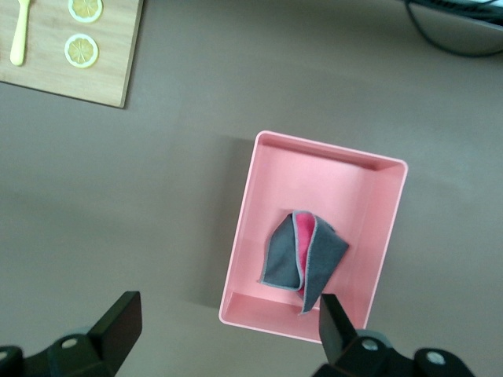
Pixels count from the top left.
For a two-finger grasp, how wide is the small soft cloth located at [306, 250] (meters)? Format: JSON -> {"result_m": 0.132}
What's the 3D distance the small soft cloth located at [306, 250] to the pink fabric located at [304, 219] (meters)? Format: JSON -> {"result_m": 0.058}
